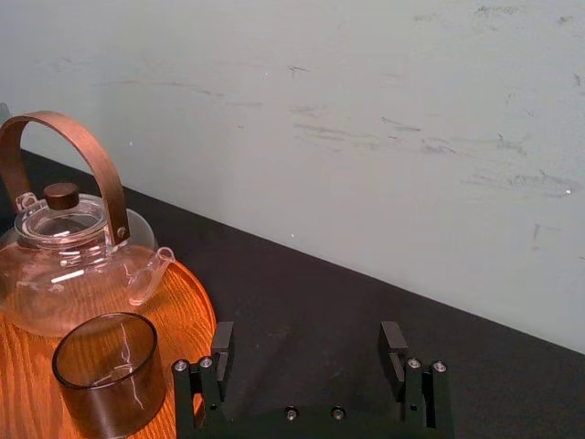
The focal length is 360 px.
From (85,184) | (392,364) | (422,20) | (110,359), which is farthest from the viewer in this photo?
(85,184)

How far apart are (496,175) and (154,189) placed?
476 millimetres

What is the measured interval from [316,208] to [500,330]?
240 millimetres

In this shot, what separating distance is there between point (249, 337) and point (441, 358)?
7.17 inches

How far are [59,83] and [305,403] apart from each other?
1.992 feet

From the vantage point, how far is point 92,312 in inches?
12.00

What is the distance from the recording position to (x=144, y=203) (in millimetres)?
558

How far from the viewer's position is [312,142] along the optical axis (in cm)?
40.7

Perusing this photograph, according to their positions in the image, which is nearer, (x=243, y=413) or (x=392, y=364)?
(x=392, y=364)

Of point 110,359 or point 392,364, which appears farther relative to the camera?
point 110,359

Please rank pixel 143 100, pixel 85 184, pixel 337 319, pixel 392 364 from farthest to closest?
pixel 85 184
pixel 143 100
pixel 337 319
pixel 392 364

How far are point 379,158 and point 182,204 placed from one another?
0.317 meters

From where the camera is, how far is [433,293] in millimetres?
414

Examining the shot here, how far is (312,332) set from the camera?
0.356m

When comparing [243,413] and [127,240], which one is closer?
[243,413]

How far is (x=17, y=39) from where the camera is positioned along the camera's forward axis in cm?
57.7

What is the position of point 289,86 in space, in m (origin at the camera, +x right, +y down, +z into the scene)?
(-0.006, -0.152, 0.392)

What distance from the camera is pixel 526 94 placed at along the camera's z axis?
0.297m

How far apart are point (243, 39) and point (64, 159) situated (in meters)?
0.467

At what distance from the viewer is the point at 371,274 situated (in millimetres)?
443

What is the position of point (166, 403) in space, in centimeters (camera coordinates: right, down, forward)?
(-9.8, 13.7, 27.3)

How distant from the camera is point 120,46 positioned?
48.2 cm

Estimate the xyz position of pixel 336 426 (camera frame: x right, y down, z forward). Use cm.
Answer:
(1.4, 6.8, 12.0)
